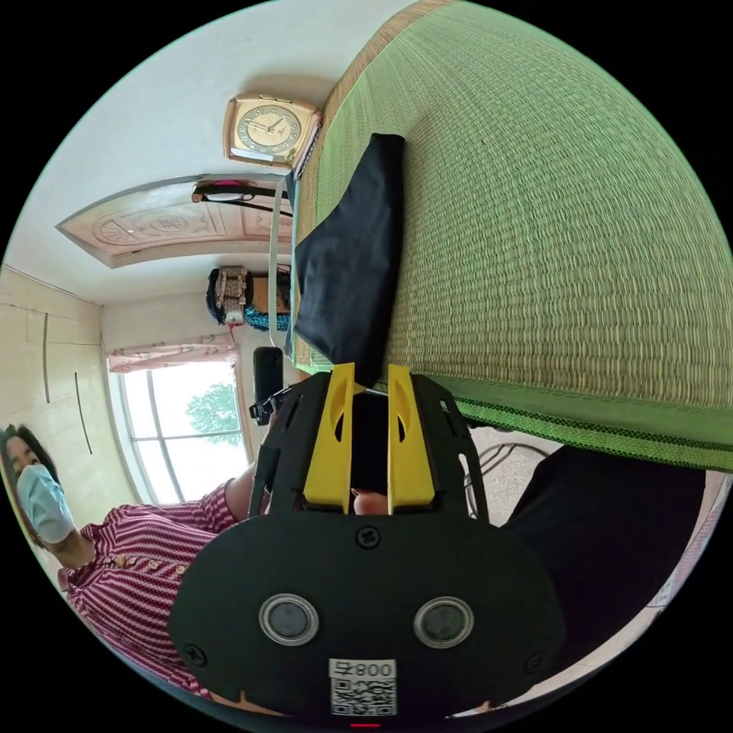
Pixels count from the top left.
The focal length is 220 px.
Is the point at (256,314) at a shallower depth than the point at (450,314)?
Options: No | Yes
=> No
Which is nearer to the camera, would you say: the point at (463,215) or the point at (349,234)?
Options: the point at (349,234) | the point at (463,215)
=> the point at (463,215)
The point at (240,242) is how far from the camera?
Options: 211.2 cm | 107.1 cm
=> 211.2 cm
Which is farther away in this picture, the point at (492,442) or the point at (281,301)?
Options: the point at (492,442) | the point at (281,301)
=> the point at (281,301)
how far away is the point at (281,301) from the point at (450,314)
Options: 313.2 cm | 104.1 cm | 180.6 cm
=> 313.2 cm
